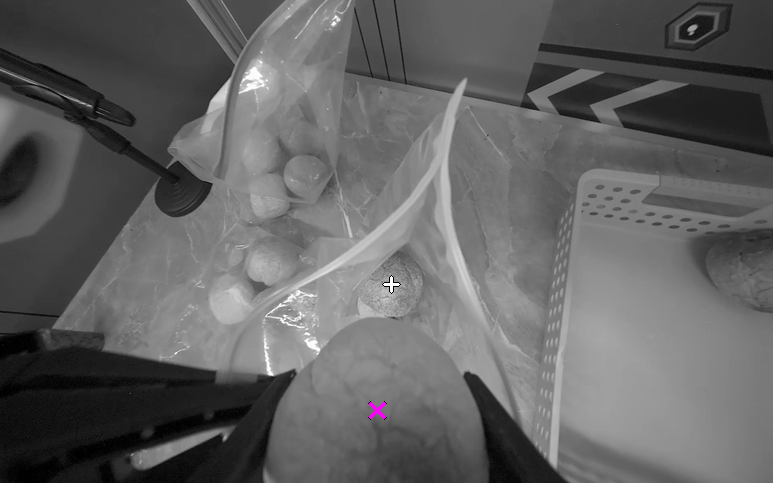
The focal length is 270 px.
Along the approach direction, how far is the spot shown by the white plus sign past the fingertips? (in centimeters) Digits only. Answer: 13.6
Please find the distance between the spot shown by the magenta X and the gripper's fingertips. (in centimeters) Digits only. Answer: 2.8
